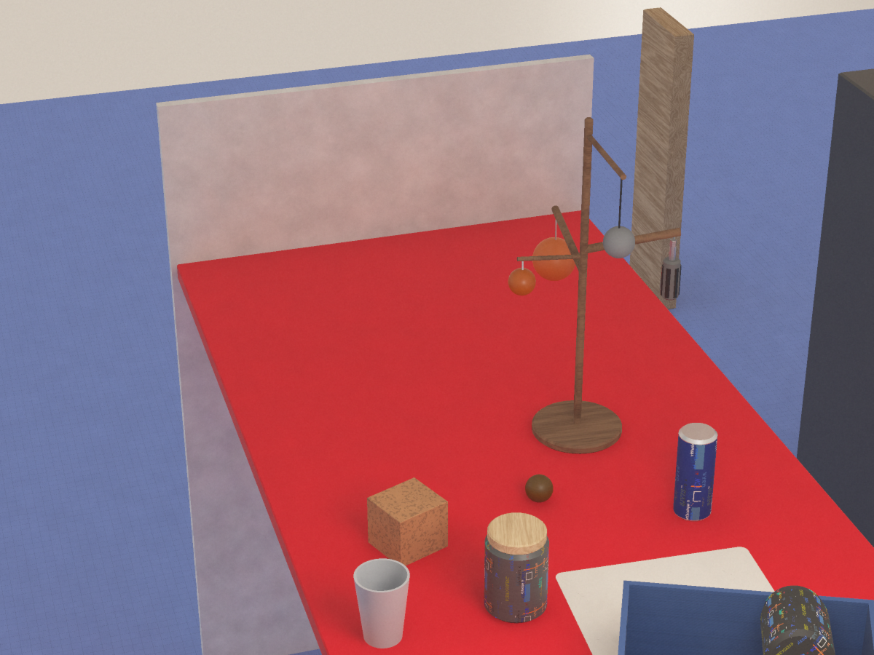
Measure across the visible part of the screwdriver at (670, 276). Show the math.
Actual size: about 9.2 cm
Edge pixels: (669, 300), (673, 239)
Size in pixels = sqrt((673 - 669)^2 + (300 - 239)^2) = 61 px
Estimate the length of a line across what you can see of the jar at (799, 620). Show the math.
Actual size: about 7.8 cm
Edge pixels: (760, 620), (829, 620)
Size in pixels = 829 - 760 = 69 px
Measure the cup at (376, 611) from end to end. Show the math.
Actual size: about 11.0 cm
Edge pixels: (373, 646), (383, 559)
Size in pixels = sqrt((383 - 373)^2 + (646 - 559)^2) = 88 px
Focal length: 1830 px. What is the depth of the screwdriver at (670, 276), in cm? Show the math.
Distance = focal length * actual size / size in pixels = 1830 * 9.2 / 61 = 276.0 cm
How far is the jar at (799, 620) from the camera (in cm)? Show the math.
Distance = focal length * actual size / size in pixels = 1830 * 7.8 / 69 = 206.9 cm
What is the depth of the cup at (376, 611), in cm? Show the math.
Distance = focal length * actual size / size in pixels = 1830 * 11.0 / 88 = 228.8 cm
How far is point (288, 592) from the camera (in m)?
3.655
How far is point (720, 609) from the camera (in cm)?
222.5
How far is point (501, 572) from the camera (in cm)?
231.3
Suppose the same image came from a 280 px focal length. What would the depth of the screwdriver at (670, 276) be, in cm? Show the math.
Distance = focal length * actual size / size in pixels = 280 * 9.2 / 61 = 42.2 cm
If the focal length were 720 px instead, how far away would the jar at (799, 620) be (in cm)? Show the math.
Distance = focal length * actual size / size in pixels = 720 * 7.8 / 69 = 81.4 cm
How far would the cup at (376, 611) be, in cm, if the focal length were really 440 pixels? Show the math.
Distance = focal length * actual size / size in pixels = 440 * 11.0 / 88 = 55.0 cm
